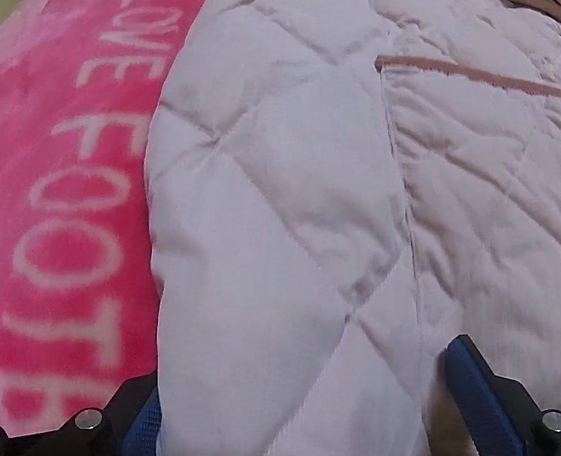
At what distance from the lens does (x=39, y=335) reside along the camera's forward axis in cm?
11.7

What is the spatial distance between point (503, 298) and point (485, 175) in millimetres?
48

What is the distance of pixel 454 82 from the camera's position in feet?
0.517

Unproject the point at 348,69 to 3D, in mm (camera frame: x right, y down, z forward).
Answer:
(29, -70, 158)

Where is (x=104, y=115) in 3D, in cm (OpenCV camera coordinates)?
(-8.8, -5.6, 17.0)

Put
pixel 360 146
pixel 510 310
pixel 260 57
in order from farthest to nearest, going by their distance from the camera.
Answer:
pixel 260 57 → pixel 360 146 → pixel 510 310

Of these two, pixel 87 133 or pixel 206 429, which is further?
pixel 87 133

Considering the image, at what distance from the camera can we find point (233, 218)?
11.4 cm

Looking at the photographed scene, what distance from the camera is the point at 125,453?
0.226 ft

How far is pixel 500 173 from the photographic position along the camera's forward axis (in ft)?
0.423

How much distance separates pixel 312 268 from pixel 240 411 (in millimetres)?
44

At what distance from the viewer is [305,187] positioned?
123mm

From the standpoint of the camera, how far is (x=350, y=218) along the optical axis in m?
0.119

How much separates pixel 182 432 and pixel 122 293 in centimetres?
6.2

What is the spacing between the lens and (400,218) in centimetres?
12.1

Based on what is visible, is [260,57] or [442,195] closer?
[442,195]

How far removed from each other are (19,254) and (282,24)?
0.526ft
